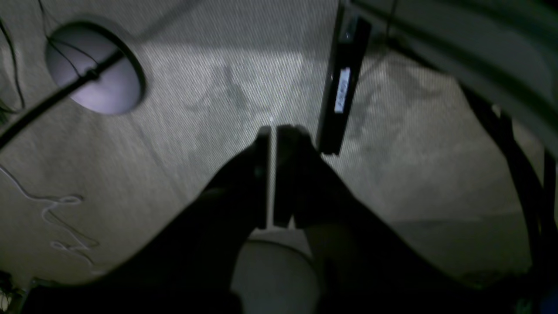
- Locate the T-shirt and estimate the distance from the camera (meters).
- No T-shirt in view, so I can't say.
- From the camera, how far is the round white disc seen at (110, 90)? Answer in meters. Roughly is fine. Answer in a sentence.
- The camera sees the round white disc seen at (110, 90) at a depth of 0.62 m.
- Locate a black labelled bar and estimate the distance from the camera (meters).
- (342, 83), 0.54 m
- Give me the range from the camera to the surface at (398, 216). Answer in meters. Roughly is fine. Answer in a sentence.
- The range from the camera to the surface at (398, 216) is 0.89 m.
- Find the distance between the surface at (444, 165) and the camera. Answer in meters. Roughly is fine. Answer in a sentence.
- The surface at (444, 165) lies at roughly 0.73 m from the camera.
